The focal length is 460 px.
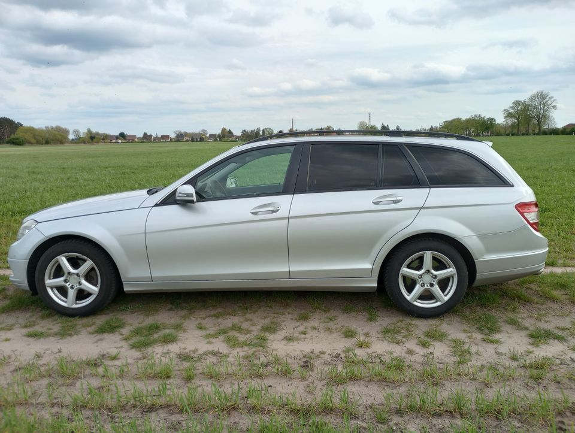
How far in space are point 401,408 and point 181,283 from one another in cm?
238

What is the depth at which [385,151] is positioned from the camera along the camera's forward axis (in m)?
4.43

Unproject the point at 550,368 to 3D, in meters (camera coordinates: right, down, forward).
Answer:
(1.88, 1.08, 3.28)

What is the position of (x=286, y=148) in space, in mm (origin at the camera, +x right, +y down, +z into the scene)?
(-15, -674, 4539)

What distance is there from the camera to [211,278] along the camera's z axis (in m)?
4.31

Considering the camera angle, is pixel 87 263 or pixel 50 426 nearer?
pixel 50 426

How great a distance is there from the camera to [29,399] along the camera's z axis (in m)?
2.93

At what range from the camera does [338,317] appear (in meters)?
4.37

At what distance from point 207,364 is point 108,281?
5.05 ft

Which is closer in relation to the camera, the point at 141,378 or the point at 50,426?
the point at 50,426

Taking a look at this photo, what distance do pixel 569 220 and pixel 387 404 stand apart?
713 cm

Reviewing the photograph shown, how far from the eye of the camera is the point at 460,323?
417 cm

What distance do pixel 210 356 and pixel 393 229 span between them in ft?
6.30

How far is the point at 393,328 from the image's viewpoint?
406cm

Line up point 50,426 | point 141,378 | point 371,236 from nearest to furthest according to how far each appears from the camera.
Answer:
point 50,426 < point 141,378 < point 371,236

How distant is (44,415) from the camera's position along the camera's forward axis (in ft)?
9.00

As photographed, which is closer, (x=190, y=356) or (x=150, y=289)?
(x=190, y=356)

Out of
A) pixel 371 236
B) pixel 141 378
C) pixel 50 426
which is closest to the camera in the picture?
pixel 50 426

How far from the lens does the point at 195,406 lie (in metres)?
2.79

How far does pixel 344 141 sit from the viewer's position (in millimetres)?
4512

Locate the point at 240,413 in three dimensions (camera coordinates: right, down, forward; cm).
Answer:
(-28, 117, 274)

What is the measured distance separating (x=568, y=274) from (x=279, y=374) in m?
3.98

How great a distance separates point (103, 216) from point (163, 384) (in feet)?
6.51
